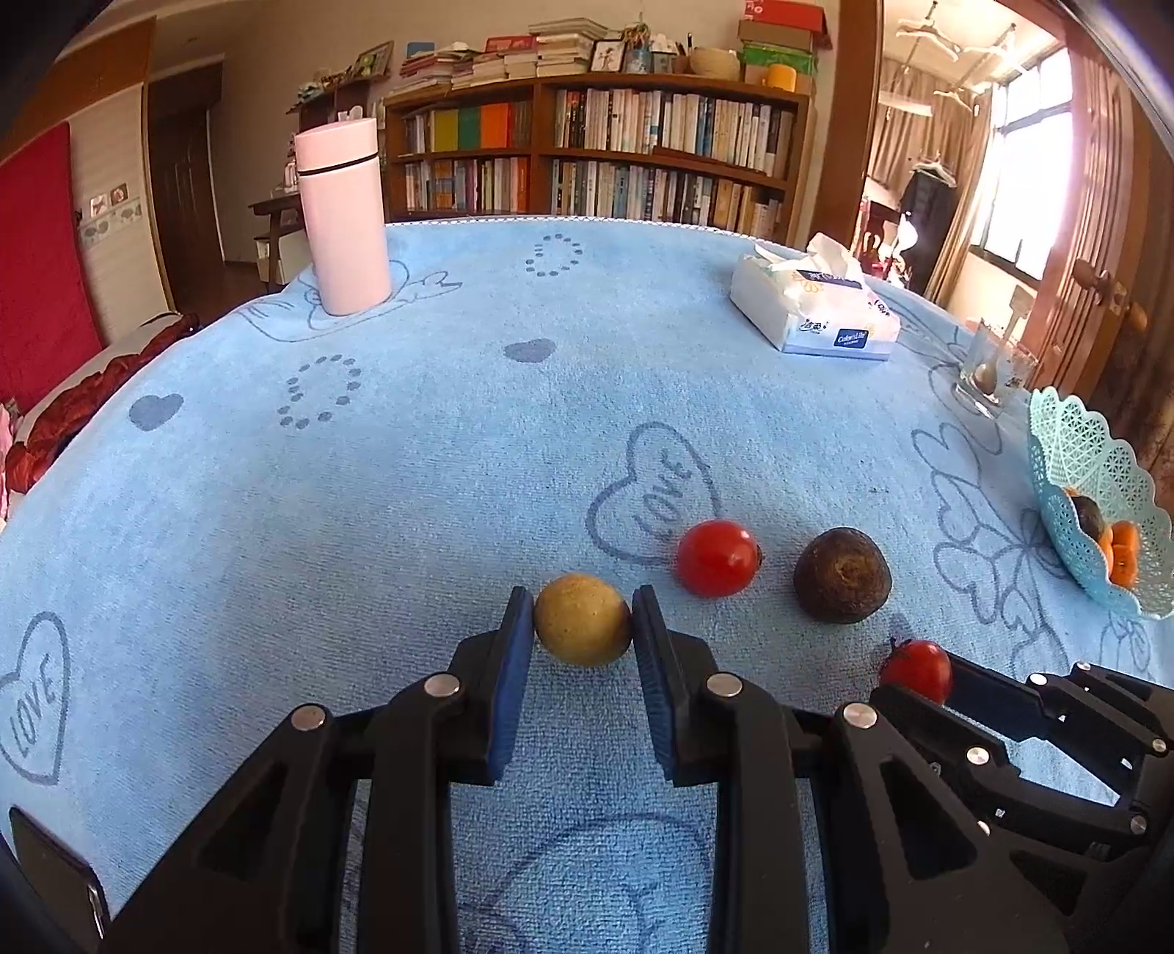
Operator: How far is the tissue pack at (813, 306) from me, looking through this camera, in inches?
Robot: The depth at the tissue pack at (813, 306) is 10.8 inches.
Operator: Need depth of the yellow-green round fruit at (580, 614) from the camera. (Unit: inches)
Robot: Looking through the camera, the yellow-green round fruit at (580, 614) is about 4.5 inches away.
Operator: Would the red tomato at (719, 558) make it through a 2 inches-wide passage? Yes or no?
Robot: Yes
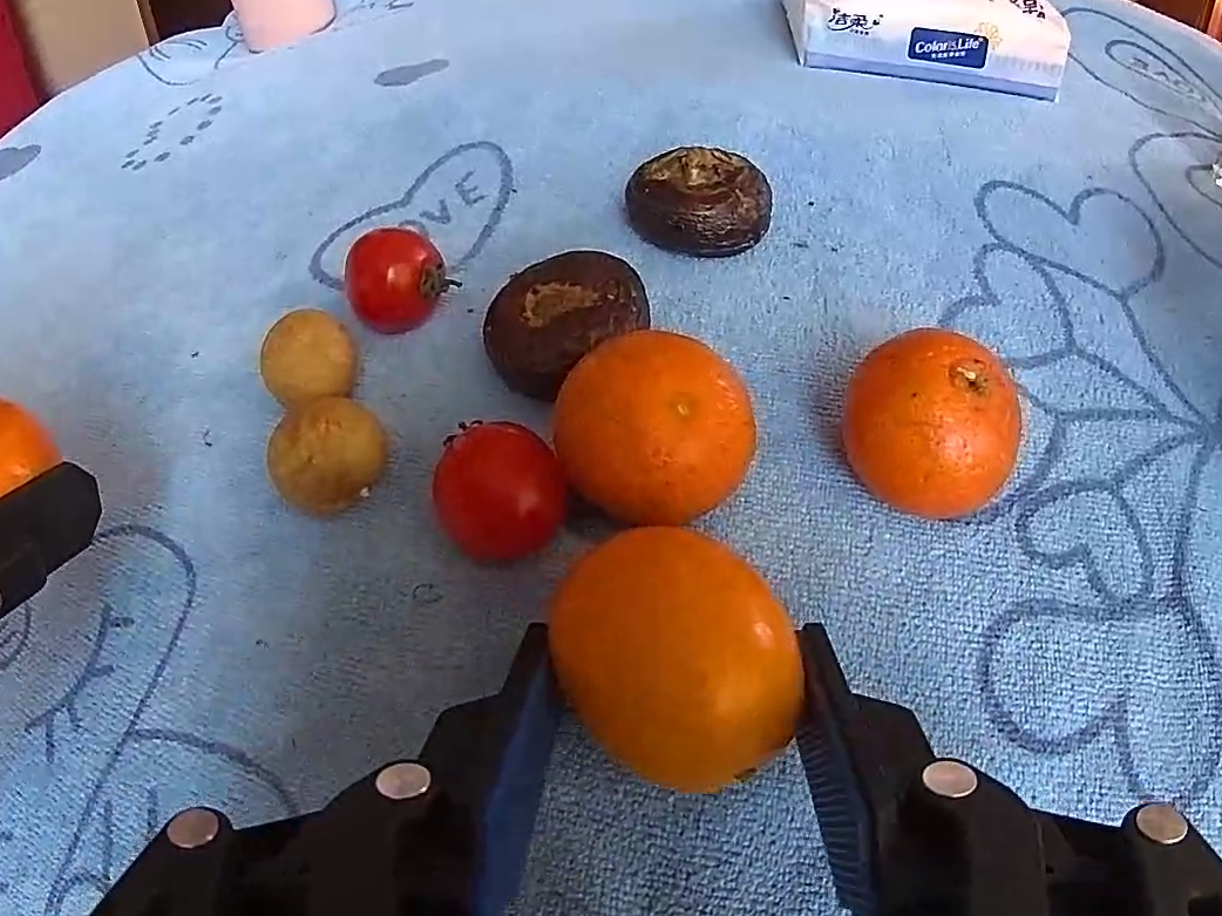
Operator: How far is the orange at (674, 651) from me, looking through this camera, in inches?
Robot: The depth at the orange at (674, 651) is 3.9 inches.
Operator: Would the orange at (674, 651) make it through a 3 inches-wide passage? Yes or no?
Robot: Yes
